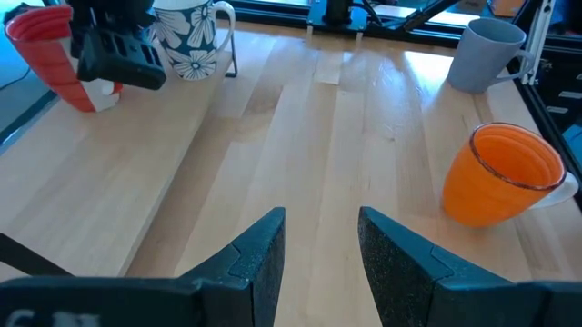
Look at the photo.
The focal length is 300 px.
what's the in-plane offset to the flowered mug at (185, 25) from the tool tip's line
Report lengths in inches.
You'd go 6 inches left and 4 inches up.
Which way is the white handle at (566, 194) from the fingertips, left or right, and how far, in inches?
11 inches right.
Along the approach vector, what's the offset from the TCP to the flowered mug at (185, 25), in inches?
Something like 12 inches.
How far in front of the end effector tip, along its axis, is the white handle at (566, 194), in inches?
That'd be 7 inches.
